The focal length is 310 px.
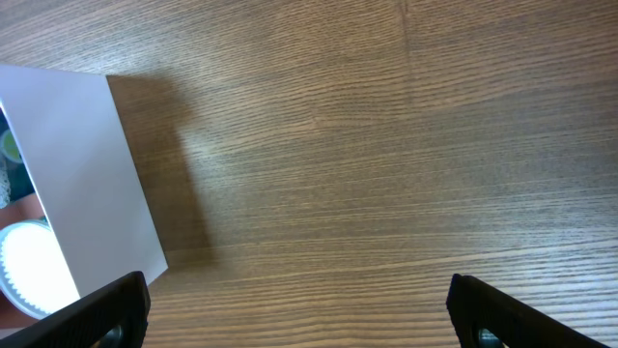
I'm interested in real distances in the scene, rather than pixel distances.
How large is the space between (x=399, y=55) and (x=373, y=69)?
0.068 feet

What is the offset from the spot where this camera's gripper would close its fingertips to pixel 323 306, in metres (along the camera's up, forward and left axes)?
(-0.088, 0.192, -0.016)

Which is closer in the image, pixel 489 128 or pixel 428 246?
pixel 489 128

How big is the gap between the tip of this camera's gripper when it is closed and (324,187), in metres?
0.17

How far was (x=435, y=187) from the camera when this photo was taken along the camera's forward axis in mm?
246

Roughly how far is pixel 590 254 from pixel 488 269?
73 mm

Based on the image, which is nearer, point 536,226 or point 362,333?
point 536,226

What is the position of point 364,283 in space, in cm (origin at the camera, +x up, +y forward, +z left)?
(-9.7, 27.5, -5.1)

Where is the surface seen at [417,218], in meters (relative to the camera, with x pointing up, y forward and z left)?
(-0.037, 0.254, -0.091)

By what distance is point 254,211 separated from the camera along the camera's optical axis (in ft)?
0.91

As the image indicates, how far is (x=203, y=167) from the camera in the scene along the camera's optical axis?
0.28m

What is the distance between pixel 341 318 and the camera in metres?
0.29

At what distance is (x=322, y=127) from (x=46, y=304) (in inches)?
10.13

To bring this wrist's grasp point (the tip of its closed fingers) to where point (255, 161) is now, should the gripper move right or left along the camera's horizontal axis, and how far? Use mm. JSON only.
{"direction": "left", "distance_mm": 43}

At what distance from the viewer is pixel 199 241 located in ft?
0.97

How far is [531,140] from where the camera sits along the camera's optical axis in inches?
8.91

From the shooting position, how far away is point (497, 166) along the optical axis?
234mm

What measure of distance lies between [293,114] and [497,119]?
6.02 inches

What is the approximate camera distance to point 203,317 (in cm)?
31.4

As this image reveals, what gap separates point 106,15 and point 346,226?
0.27 m

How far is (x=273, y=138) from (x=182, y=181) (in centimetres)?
9.6

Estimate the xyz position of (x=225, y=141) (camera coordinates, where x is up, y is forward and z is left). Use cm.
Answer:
(2.7, 26.8, 6.9)

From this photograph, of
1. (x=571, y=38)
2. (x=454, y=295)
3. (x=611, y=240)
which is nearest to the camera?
(x=454, y=295)

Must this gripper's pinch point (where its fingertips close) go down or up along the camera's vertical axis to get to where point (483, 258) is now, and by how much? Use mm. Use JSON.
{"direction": "down", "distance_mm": 34}

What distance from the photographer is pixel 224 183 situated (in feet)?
0.91

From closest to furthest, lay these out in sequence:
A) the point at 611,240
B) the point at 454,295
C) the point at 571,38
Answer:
the point at 454,295 → the point at 571,38 → the point at 611,240
